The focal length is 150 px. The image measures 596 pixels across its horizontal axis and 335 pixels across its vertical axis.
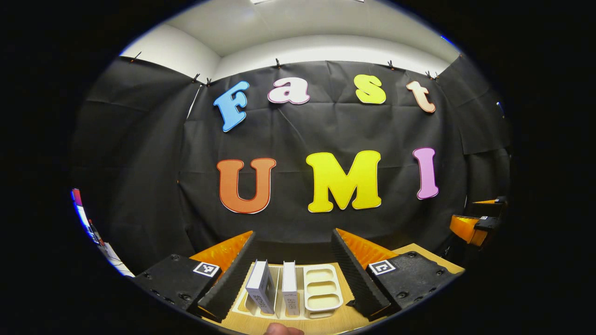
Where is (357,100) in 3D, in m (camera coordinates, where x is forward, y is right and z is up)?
(0.644, 0.307, 0.396)

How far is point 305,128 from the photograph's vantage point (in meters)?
0.640

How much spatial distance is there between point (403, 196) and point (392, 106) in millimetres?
521

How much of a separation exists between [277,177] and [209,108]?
621 mm

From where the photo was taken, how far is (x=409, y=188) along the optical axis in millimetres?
563

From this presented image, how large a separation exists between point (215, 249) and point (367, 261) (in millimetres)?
120

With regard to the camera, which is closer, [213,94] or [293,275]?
[293,275]

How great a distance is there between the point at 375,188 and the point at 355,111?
429 mm

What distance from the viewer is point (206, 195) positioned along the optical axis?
63.0 cm

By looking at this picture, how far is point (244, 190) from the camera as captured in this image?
2.075 feet

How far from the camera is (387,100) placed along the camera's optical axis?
0.620 m

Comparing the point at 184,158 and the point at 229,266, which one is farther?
the point at 184,158

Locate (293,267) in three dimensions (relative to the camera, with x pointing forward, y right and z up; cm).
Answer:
(30.9, -0.9, -29.3)

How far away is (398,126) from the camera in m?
0.588

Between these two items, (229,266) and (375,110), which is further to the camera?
(375,110)

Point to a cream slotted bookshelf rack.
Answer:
(322,289)

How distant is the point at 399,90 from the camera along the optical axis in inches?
22.94

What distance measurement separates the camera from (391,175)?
0.597 m
